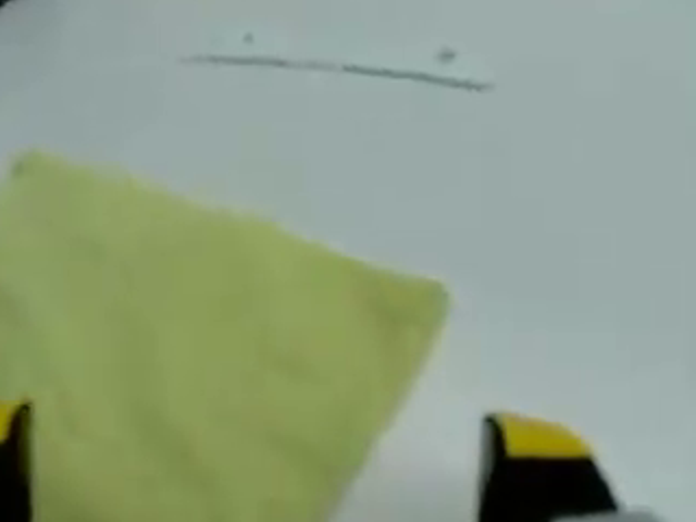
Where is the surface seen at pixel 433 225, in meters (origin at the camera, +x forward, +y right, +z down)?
(0.231, 0.044, -0.017)

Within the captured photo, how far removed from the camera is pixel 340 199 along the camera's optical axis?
0.827ft

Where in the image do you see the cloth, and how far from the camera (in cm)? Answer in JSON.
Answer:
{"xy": [162, 359], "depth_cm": 19.1}

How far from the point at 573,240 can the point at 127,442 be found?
0.741ft

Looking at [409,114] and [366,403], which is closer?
[366,403]

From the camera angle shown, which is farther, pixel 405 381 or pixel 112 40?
pixel 112 40

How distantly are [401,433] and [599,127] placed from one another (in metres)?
0.229

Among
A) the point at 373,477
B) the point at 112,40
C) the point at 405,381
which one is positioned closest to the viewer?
the point at 373,477

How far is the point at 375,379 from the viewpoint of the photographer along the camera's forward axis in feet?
0.587

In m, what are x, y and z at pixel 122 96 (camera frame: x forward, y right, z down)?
(0.384, -0.215, -0.159)

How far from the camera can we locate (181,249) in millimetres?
237

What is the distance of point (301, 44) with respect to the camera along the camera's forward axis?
15.26 inches

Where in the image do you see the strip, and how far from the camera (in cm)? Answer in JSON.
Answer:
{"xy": [342, 68], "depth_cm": 34.9}

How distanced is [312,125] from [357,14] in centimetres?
20.2

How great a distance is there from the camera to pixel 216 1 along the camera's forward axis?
1.755 ft

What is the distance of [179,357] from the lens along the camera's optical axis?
7.53 inches

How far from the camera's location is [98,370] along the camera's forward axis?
19.0 cm

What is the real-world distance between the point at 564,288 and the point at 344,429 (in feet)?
0.380

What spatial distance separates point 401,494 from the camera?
0.498 feet
